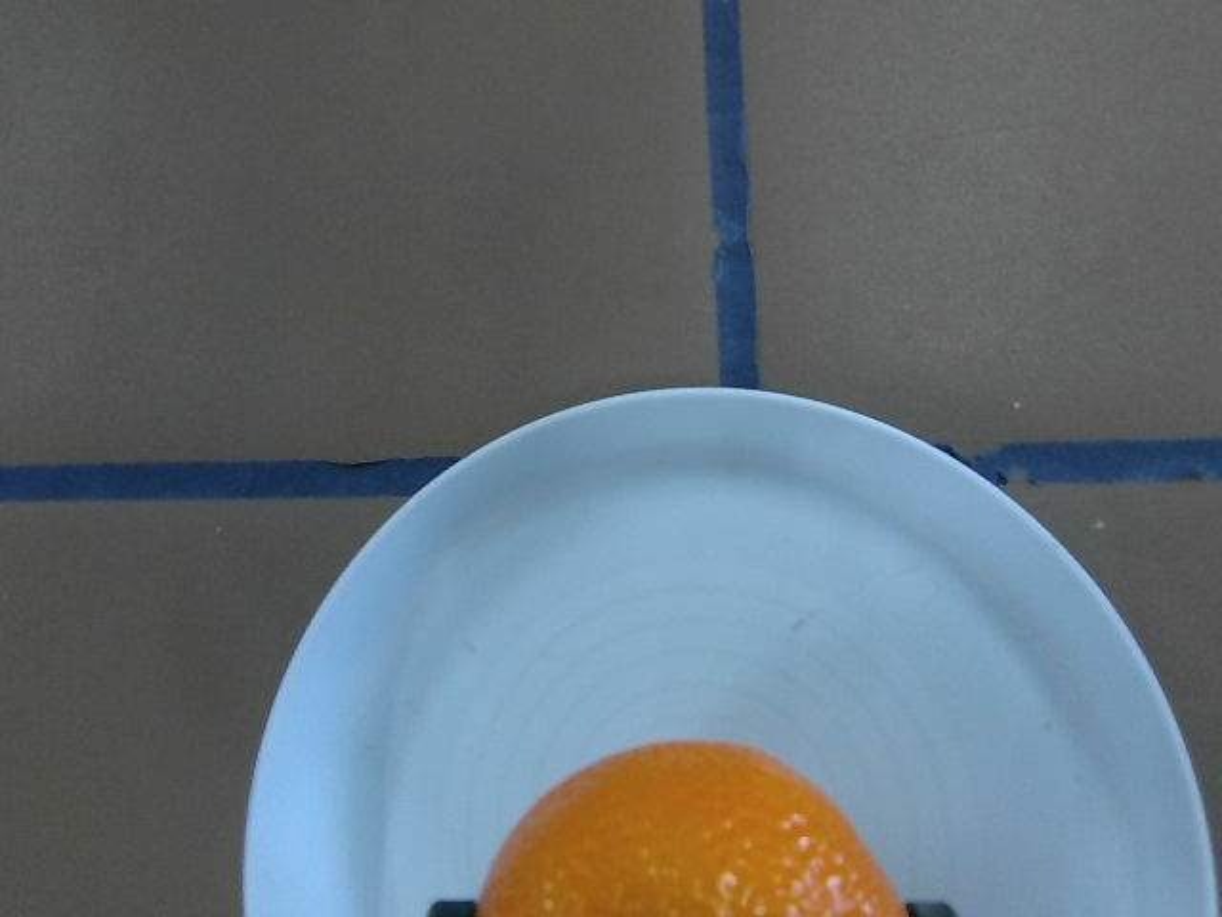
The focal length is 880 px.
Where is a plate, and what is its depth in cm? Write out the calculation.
Pixel: (770, 572)
Opposite edges: (296, 653), (1140, 653)
Span in pixels = 1140 − 296 = 844 px
True span ≈ 17.5 cm
Distance = focal length × true span / span in pixels = 880 × 17.5 / 844 = 18.2 cm
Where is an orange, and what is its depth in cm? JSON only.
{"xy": [673, 830], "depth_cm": 15.4}
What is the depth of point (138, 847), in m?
0.207
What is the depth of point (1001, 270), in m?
0.211
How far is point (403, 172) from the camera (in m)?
0.239
